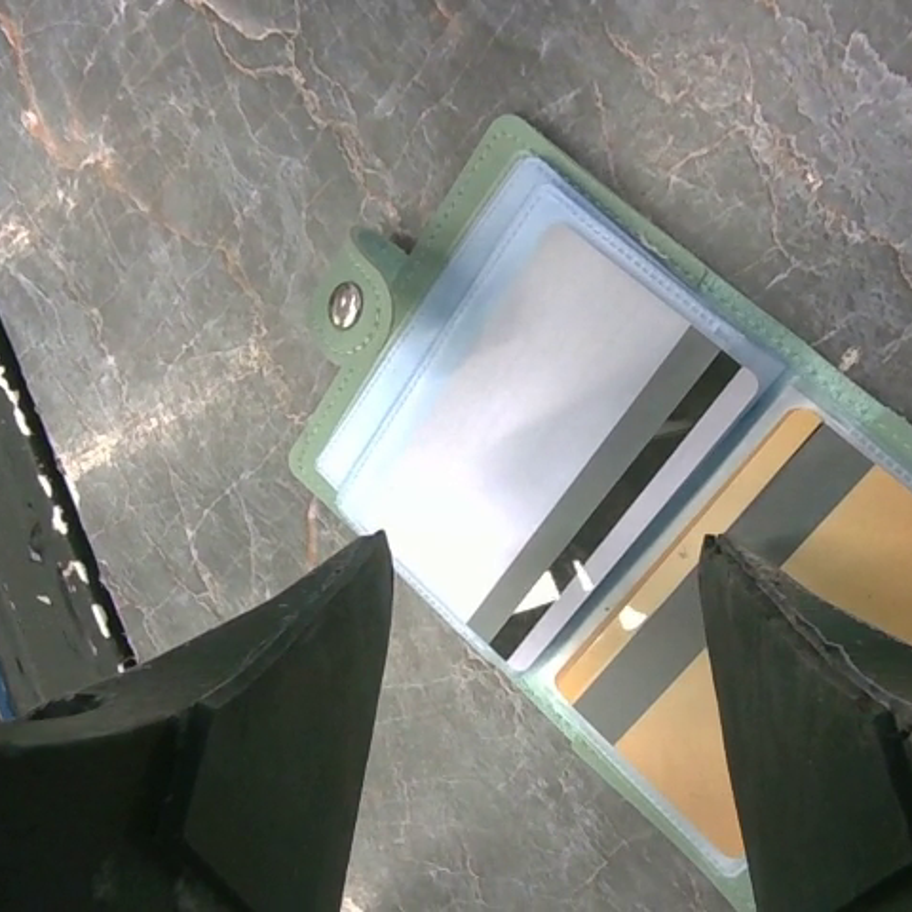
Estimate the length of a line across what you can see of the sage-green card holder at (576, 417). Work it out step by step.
True span ≈ 9.6 cm
Opposite edges: (512, 672), (816, 355)
Span in pixels = √((816 − 512)² + (672 − 355)²) = 439 px
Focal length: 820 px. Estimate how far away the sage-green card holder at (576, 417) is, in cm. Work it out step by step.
Distance from the camera = focal length × true span ÷ span in pixels = 820 × 9.6 ÷ 439 = 17.9 cm
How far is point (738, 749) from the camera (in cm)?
12.2
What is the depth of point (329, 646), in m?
0.107
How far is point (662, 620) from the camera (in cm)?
17.6
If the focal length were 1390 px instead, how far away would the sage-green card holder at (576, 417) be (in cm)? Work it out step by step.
Distance from the camera = focal length × true span ÷ span in pixels = 1390 × 9.6 ÷ 439 = 30.4 cm
